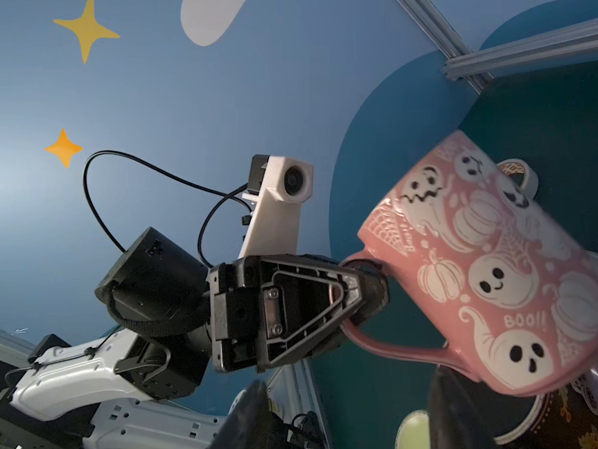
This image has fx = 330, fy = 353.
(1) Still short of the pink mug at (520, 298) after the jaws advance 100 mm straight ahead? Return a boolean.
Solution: false
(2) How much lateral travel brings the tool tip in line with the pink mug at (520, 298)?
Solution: 3.6 in to the right
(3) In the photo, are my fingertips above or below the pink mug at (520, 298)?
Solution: below
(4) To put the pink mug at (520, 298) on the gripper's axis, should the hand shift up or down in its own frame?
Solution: down
